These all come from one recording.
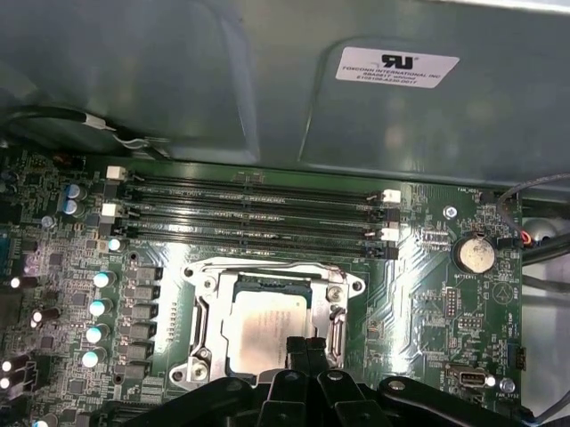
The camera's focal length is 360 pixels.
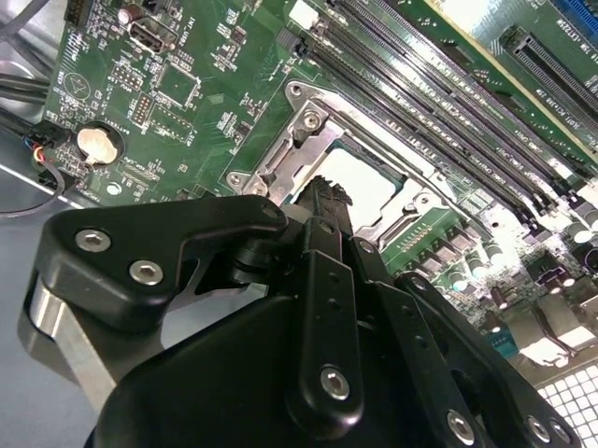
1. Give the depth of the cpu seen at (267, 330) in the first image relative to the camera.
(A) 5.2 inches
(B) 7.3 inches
B
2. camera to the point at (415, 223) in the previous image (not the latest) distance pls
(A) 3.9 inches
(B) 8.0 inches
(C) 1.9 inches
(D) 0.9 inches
B
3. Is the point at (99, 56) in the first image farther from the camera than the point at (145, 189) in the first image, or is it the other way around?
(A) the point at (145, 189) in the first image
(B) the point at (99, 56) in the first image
A
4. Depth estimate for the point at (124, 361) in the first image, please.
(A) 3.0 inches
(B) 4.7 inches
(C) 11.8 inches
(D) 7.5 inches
D
